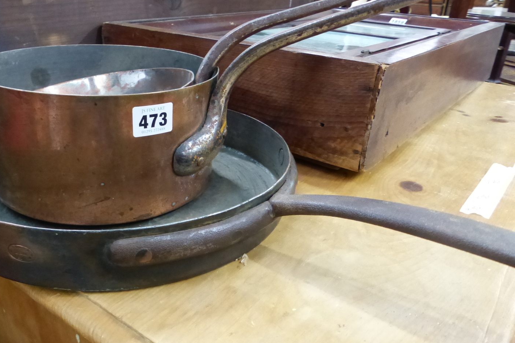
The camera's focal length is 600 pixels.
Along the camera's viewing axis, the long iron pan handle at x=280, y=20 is 58 centimetres out.
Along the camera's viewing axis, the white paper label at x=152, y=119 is 48 centimetres out.
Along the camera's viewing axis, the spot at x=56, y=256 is 47 centimetres out.
